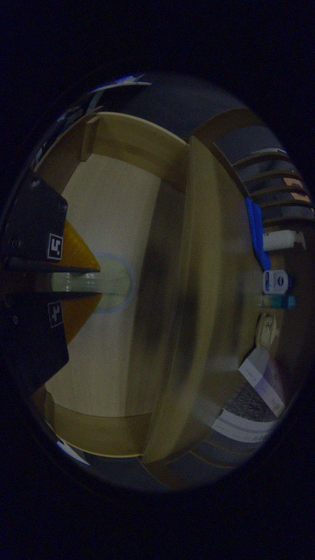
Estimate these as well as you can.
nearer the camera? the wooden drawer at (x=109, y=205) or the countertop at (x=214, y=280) The countertop, by the look of it.
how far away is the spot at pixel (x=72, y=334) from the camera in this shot About 0.081 m from the camera.
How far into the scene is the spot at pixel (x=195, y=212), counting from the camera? It's 0.109 m away.
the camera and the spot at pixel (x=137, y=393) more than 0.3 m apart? No
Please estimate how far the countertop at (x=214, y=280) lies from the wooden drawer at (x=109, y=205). Roughly 0.190 m in a straight line.
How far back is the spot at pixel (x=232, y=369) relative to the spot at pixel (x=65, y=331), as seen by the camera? Roughly 0.088 m farther from the camera.
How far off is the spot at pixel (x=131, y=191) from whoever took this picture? 0.194 m from the camera.
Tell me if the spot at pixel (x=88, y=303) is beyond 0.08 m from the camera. Yes
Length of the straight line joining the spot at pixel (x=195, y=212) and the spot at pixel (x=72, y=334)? approx 0.152 m
